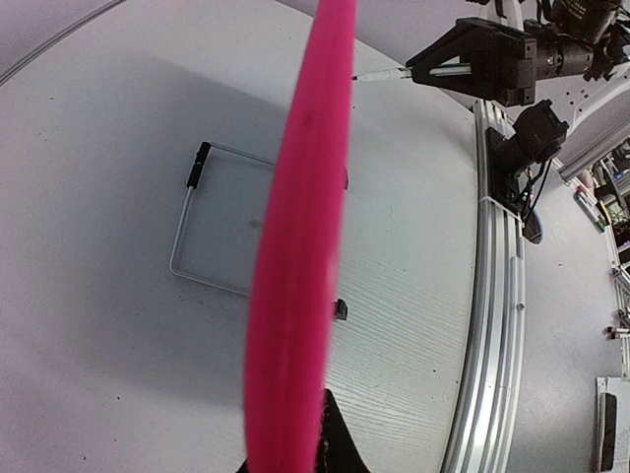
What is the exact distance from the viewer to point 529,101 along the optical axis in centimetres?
23.2

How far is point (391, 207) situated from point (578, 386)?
17.70 inches

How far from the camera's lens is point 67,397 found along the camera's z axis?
0.21 metres

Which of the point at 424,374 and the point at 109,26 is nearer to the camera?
the point at 424,374

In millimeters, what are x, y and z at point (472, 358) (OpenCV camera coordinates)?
(199, 154, 351)

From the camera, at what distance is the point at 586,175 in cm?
111.8

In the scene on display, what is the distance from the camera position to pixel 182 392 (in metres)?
0.25

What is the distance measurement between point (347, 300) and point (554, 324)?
37.5 centimetres

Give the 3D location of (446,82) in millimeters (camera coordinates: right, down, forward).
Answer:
(122, -129, 256)

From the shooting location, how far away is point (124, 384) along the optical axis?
0.757 ft

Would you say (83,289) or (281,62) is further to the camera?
(281,62)

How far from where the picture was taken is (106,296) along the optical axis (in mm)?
257

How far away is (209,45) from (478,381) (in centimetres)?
59.2

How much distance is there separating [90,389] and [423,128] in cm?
57.5

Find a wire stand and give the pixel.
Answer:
[212, 222]

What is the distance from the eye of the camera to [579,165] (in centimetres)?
61.4

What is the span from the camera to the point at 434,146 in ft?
1.69

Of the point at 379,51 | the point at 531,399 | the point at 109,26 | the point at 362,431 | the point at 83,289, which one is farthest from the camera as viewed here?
the point at 379,51
